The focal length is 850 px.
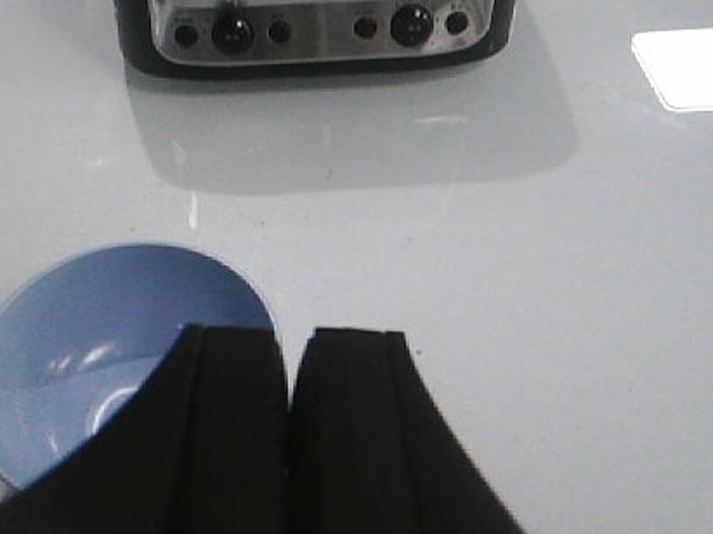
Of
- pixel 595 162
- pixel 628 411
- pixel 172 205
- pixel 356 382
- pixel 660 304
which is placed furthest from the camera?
pixel 595 162

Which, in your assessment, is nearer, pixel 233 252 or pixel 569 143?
pixel 233 252

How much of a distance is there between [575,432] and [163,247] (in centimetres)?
21.6

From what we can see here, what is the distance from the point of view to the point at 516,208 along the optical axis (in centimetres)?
51.0

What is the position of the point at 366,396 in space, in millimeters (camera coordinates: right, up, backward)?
(1, -15, -100)

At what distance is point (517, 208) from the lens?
510 millimetres

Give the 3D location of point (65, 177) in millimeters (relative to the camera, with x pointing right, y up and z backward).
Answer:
(-179, 55, -511)

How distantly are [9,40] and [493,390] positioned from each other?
42.1cm

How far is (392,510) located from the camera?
0.269 feet

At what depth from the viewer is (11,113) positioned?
1.789 feet

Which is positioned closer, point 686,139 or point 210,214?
point 210,214

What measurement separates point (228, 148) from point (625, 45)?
0.965 ft

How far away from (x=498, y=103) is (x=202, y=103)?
198mm

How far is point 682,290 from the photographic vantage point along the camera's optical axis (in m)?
0.476

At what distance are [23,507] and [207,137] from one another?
18.88 inches

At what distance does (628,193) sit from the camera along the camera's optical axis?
0.520 m

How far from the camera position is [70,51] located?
0.589 metres

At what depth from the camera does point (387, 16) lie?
536 mm

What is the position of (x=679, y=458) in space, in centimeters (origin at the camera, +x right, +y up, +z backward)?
(14.8, -8.7, -41.6)

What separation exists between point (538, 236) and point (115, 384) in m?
0.248

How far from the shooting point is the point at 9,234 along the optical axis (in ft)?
1.579

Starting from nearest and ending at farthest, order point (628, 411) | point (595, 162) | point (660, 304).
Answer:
point (628, 411) < point (660, 304) < point (595, 162)

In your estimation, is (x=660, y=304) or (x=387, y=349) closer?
(x=387, y=349)
